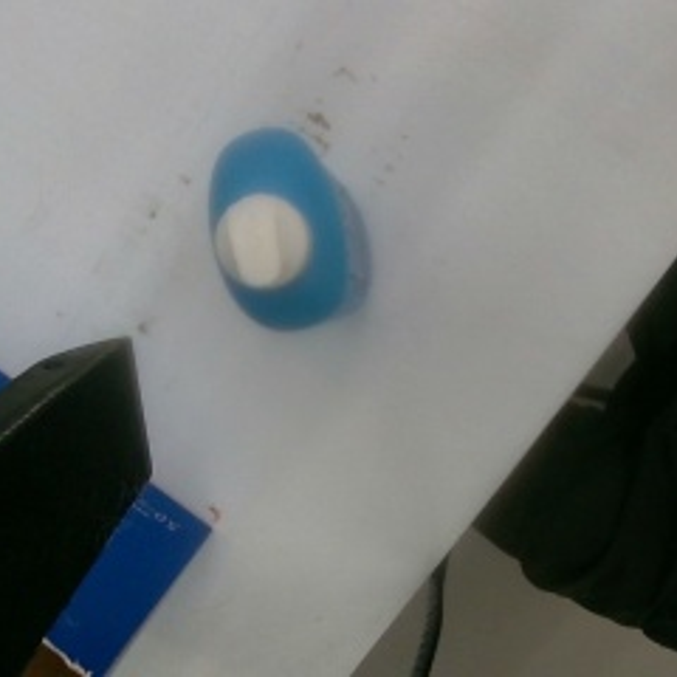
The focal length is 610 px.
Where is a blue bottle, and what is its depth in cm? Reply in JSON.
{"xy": [286, 227], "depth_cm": 21.2}
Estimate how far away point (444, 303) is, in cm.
40.4
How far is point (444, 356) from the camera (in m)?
0.41
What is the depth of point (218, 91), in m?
0.39
